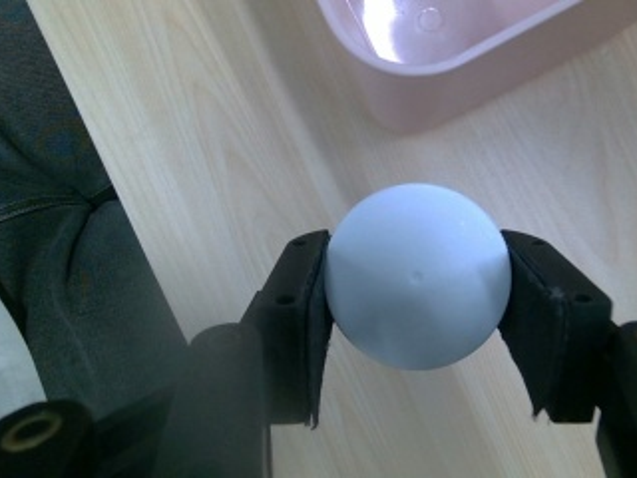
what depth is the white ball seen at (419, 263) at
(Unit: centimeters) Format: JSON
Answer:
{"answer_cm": 8.8}
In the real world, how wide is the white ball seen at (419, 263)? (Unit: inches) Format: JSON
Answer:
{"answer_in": 1.5}
